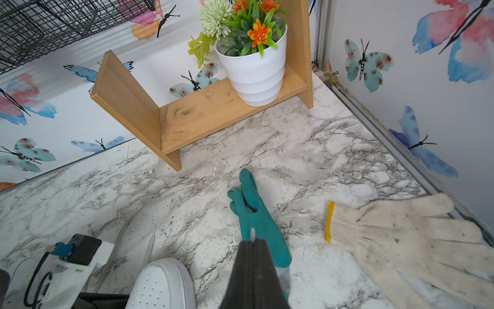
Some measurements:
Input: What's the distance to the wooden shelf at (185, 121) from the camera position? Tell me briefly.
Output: 15.7 inches or so.
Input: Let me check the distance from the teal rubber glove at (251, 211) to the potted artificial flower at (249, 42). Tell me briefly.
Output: My estimate is 10.2 inches.
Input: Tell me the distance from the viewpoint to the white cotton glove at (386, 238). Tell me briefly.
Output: 10.3 inches or so.
